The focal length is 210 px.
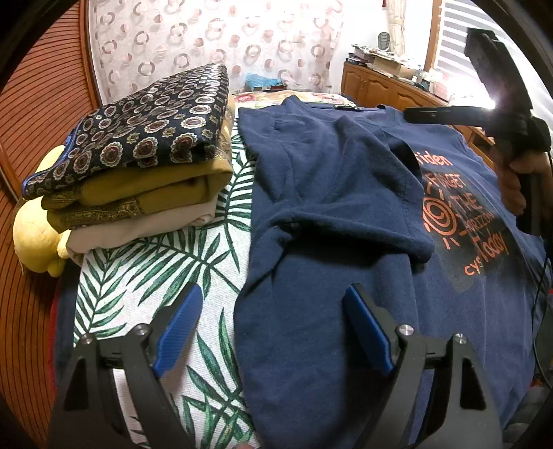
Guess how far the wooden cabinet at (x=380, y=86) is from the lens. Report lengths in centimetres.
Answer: Around 135.8 centimeters.
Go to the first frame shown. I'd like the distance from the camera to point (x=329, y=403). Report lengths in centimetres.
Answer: Around 7.5 centimeters.
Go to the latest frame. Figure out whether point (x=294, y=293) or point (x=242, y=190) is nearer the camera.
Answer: Point (x=294, y=293).
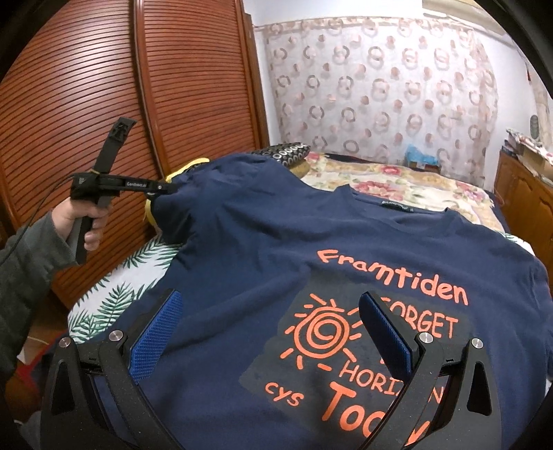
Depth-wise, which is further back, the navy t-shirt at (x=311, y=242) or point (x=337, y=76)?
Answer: Point (x=337, y=76).
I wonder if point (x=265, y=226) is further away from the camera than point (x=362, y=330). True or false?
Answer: True.
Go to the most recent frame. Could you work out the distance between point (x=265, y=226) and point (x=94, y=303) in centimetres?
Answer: Around 28.1 centimeters.
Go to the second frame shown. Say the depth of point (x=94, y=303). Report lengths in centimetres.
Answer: Around 21.8 centimeters.
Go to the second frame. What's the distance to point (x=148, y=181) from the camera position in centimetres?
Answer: Around 28.8 centimeters.
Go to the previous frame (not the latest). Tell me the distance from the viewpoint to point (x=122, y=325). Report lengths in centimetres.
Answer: Around 9.7 centimeters.
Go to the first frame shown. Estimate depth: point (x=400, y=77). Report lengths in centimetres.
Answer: Around 115.0 centimeters.
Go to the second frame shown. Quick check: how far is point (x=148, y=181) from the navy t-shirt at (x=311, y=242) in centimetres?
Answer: Around 26.1 centimeters.
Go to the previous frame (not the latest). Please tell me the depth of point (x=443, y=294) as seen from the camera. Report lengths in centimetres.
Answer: Around 11.2 centimeters.
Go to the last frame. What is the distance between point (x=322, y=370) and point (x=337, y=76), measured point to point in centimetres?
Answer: Around 212.4 centimeters.
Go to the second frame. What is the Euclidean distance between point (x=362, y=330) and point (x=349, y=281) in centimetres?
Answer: Around 5.9 centimeters.
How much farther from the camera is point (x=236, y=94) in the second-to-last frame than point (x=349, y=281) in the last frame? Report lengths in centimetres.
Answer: 92.7 centimeters.
